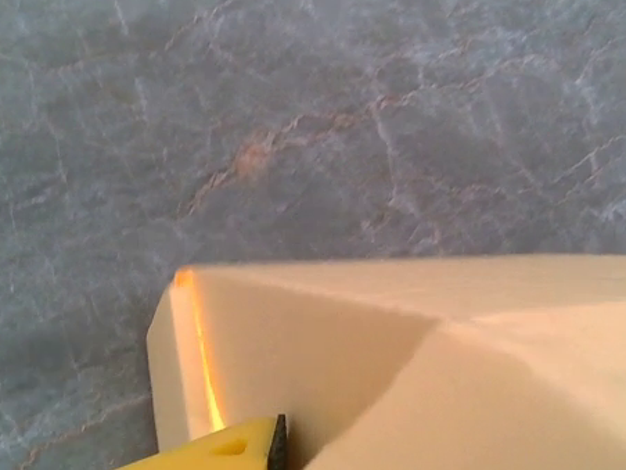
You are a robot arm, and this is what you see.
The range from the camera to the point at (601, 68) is 0.315 metres.
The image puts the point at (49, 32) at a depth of 0.177 metres.
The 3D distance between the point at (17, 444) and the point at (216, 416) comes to 0.062 metres.
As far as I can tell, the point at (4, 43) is 0.170 metres from the camera.
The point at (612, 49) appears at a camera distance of 0.327 metres.
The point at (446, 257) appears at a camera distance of 0.230 metres.
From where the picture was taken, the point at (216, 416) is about 0.129 metres away.
